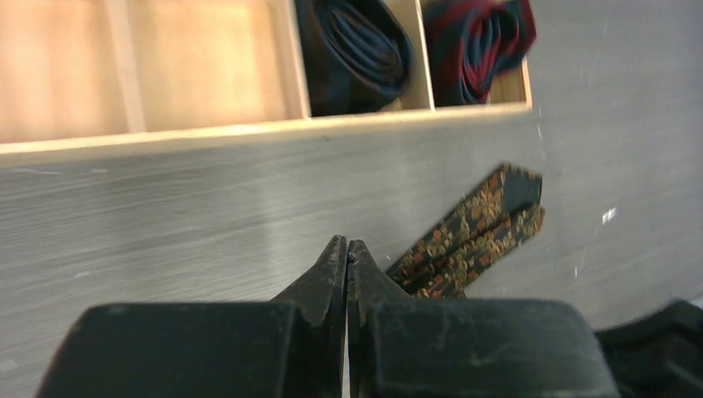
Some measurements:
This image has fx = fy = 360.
gripper to the pale wooden divided tray near 150,72: go left or go right?
Left
What's the approach distance from the fingertips to the pale wooden divided tray near 150,72 (centimetres)?
15.7 cm
